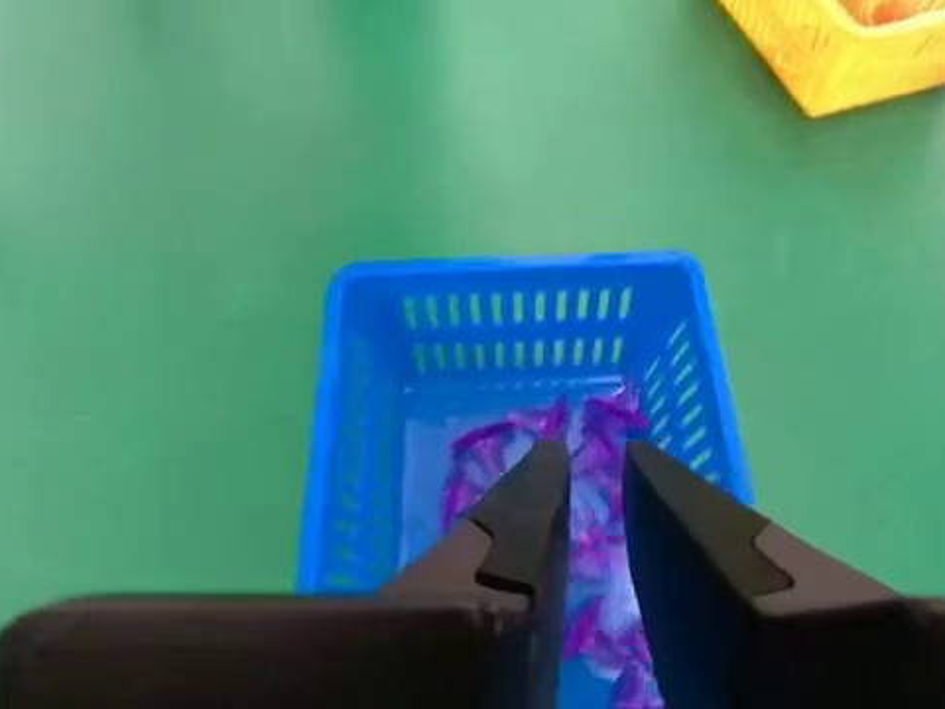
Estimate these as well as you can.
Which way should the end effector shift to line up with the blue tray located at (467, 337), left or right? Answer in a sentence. Relative to the end effector, the blue tray located at (467, 337) falls on the left.
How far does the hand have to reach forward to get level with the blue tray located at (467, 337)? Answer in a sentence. The remaining forward travel before the fingers are even with the blue tray located at (467, 337) is 10.9 cm.
